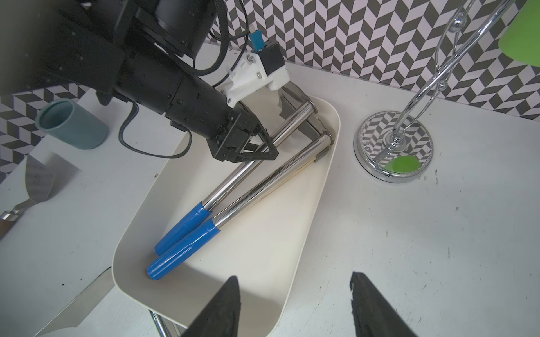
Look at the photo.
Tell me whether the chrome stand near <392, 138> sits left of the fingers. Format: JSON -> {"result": false}
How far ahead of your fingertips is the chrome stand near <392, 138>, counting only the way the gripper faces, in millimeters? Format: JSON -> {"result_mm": 306}
